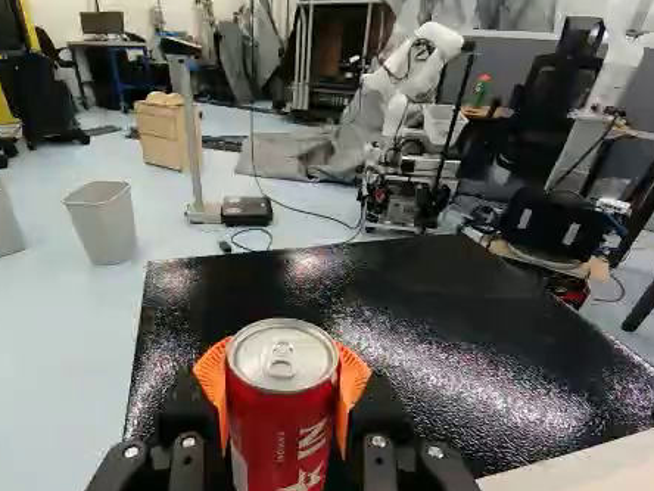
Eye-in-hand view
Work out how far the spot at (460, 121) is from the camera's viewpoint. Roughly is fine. Maybe 2.17 m.
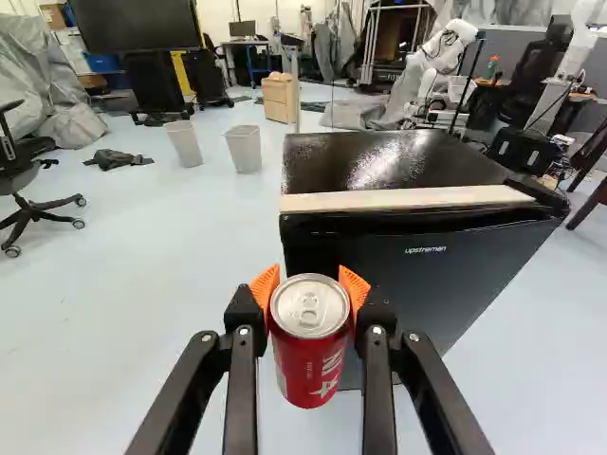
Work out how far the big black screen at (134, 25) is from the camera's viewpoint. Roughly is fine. Maybe 2.67 m.
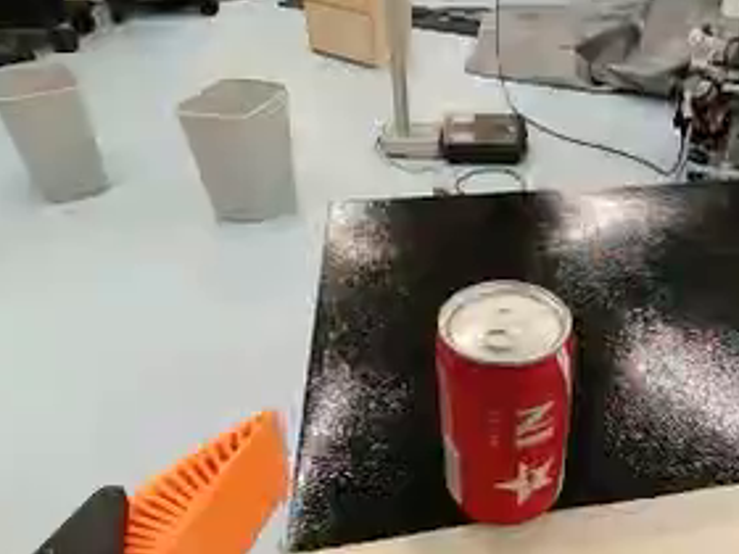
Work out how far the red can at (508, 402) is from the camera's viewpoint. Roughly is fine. Maybe 0.25 m.
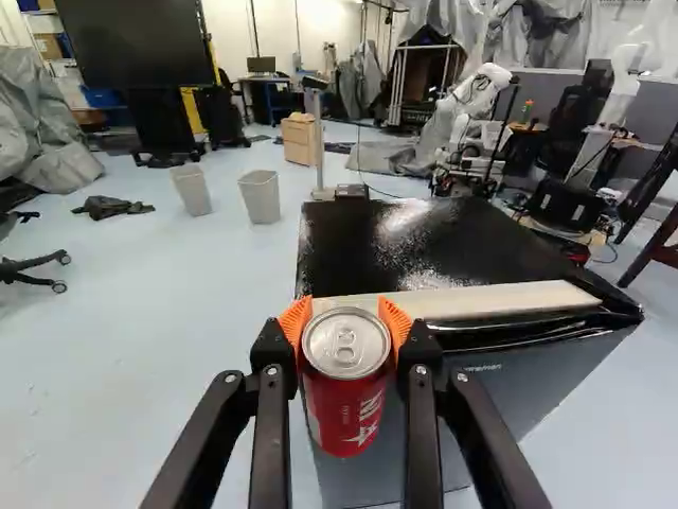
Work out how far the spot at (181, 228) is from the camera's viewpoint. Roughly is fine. Maybe 2.11 m.
